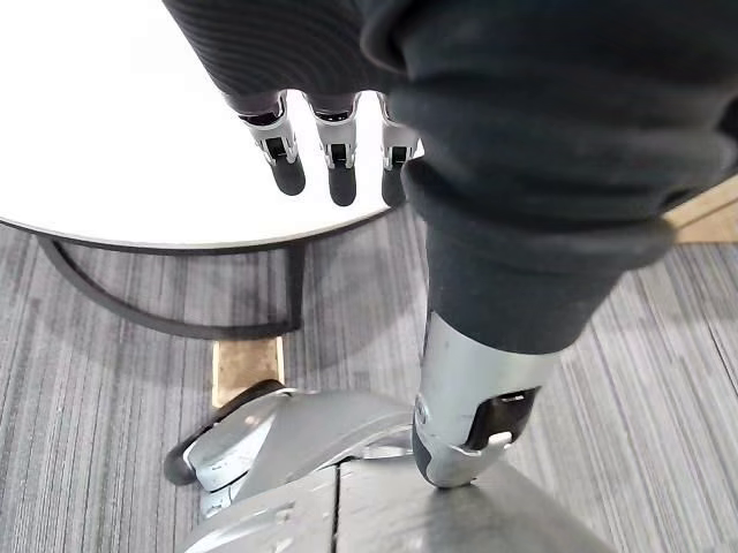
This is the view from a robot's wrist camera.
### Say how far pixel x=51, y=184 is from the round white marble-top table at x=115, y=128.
2.6 inches

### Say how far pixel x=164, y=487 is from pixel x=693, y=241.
48.3 inches

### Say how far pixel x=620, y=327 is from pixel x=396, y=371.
20.1 inches

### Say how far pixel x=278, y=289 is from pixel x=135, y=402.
11.0 inches

